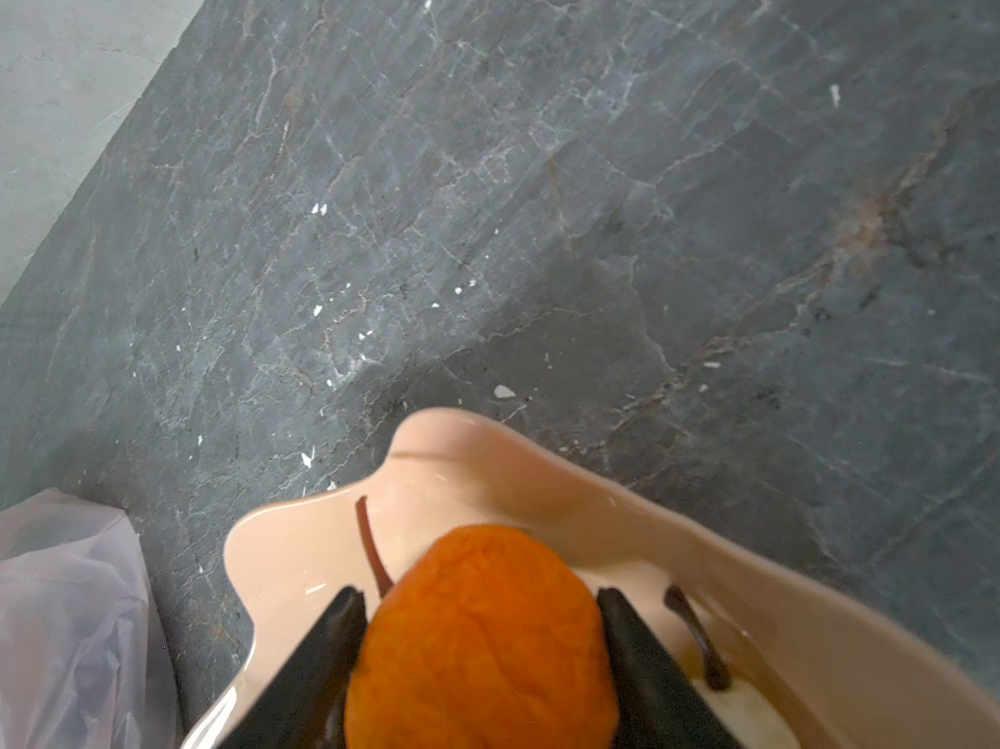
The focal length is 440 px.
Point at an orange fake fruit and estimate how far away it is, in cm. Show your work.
Pixel: (480, 656)
Edges: (365, 637), (604, 637)
Span in the image = 604 - 365 = 239 px
Actual span ≈ 4.2 cm
Depth = focal length × actual span / span in the image = 440 × 4.2 / 239 = 7.7 cm
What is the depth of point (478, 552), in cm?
8.1
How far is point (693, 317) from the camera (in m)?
0.14
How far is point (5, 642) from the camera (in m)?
0.23
